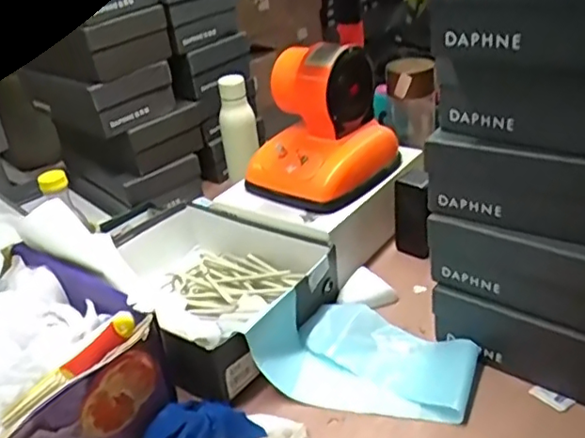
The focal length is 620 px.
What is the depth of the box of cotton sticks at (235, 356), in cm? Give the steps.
Edge pixels: (117, 248), (335, 249)
Real span ≈ 31.3 cm
Apparent span = √((335 - 117)² + (249 - 248)²) = 218 px
Depth = focal length · real span / apparent span = 620 · 31.3 / 218 = 89.0 cm
